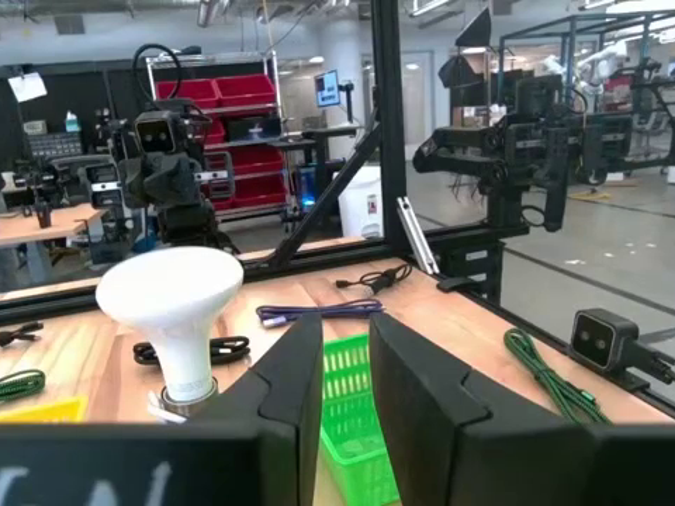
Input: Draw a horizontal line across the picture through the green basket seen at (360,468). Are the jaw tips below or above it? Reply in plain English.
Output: In the picture, the jaw tips are above the green basket seen at (360,468).
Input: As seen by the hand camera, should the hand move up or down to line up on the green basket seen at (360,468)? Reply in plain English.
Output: That's a move down.
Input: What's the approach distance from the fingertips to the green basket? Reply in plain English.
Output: Something like 4.8 inches.
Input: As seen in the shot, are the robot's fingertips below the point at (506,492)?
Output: No.
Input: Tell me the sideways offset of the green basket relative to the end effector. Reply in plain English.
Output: Just about 0.9 inches right.
